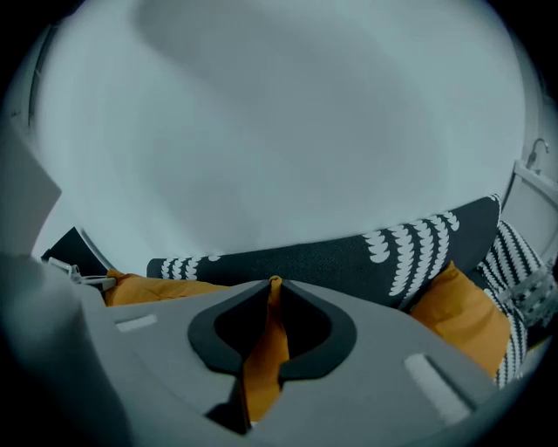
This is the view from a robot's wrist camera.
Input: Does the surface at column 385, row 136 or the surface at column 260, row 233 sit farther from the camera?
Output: My answer is the surface at column 260, row 233.
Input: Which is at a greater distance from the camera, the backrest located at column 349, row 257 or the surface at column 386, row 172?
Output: Looks like the backrest located at column 349, row 257.
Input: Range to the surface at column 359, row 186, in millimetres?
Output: The camera is 214 mm from the surface at column 359, row 186.
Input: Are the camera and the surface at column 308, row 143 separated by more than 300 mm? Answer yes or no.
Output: No
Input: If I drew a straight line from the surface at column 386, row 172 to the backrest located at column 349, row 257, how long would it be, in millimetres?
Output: Approximately 179 mm.
